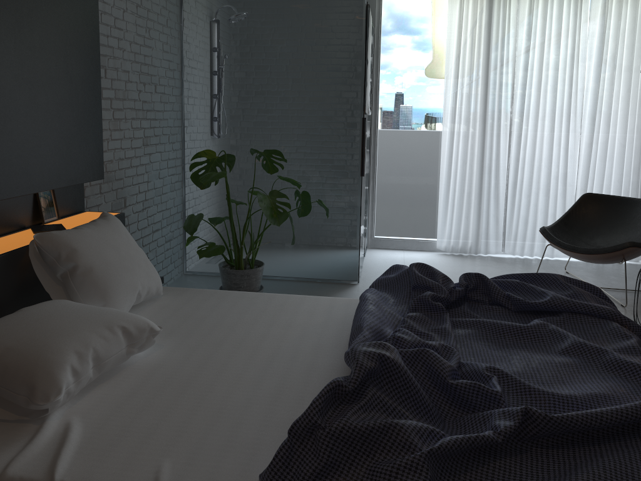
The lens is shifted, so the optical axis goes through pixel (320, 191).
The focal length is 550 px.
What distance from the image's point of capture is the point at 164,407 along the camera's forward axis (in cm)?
158

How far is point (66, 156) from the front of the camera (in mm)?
2464

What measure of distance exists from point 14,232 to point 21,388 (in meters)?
0.99

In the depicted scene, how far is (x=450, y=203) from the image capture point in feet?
17.2

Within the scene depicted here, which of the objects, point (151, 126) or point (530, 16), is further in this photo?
point (530, 16)

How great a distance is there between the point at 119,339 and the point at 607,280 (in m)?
4.02

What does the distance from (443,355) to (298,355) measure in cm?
51

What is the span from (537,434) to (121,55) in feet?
9.72

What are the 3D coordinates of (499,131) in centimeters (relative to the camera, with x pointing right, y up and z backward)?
(163, 54, -502)

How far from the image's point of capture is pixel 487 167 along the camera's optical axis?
5.13 m

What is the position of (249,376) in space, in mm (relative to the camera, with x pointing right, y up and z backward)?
(-228, -596, -1776)

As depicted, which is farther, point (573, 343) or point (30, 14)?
point (30, 14)

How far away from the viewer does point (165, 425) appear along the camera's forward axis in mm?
1487

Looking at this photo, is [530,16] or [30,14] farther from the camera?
[530,16]

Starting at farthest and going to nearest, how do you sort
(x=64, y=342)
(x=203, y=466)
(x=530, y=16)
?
(x=530, y=16)
(x=64, y=342)
(x=203, y=466)

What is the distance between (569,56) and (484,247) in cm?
187

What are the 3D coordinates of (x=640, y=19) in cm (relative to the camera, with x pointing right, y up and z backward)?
(278, 149, -481)

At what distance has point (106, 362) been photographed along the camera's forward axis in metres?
1.70

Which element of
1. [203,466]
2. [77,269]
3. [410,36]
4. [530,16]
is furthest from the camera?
[410,36]

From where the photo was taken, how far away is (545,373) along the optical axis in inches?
64.6

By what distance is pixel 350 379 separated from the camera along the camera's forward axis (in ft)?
4.34

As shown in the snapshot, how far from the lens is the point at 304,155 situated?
4.19 meters

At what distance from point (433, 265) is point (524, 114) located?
1.61m
